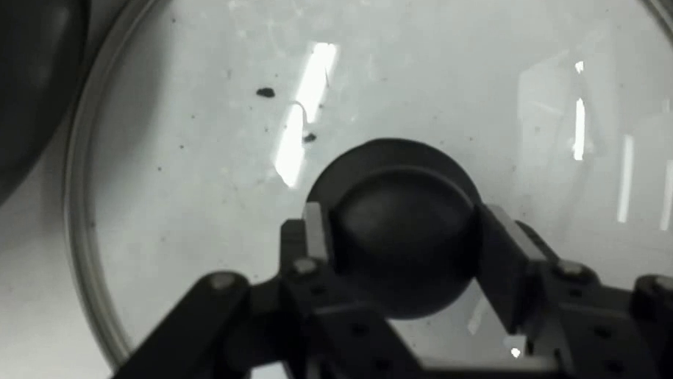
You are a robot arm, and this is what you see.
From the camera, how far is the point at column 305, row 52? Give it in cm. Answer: The point at column 305, row 52 sits about 20.6 cm away.
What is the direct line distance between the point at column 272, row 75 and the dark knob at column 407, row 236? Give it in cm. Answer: About 9.1 cm.
